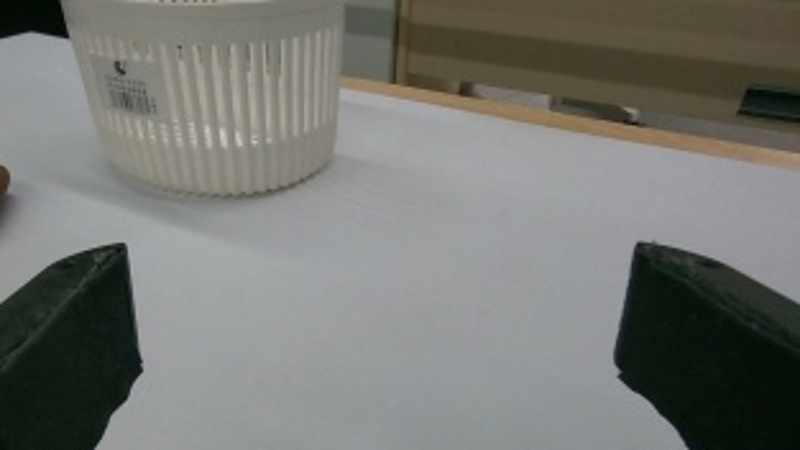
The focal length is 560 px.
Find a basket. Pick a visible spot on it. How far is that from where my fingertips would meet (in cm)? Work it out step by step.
Where the fingertips would meet: pixel (372, 264), depth ≈ 11.2 cm
Basket: pixel (208, 42), depth ≈ 25.1 cm
Ahead = object depth − fingertip depth = 25.1 − 11.2 = 13.9 cm
Right of the fingertips ≈ -6.3 cm
Down from the fingertips ≈ -9.2 cm
Total distance = √(ahead² + right² + down²) = √(13.9² + (-6.3)² + (-9.2)²) = 17.8 cm
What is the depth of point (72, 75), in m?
0.499
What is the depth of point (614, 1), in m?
1.224
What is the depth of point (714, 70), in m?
1.202
